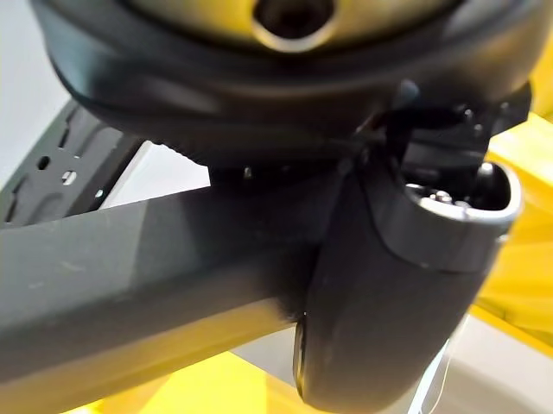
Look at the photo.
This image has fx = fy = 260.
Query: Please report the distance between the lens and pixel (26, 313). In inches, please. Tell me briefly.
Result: Somewhere near 2.5 in.
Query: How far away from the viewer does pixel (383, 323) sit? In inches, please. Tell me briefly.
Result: 2.7 in from the camera.
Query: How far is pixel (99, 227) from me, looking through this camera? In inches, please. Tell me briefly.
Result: 2.9 in.
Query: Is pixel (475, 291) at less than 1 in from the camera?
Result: no
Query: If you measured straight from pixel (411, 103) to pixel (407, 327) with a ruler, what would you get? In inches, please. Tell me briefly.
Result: Close to 2.2 in.
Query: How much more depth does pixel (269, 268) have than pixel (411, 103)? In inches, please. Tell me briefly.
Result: 1.0 in behind.
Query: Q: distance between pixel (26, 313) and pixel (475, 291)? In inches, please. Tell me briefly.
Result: roughly 4.3 in
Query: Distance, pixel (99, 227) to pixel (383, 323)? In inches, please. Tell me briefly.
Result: ~3.2 in
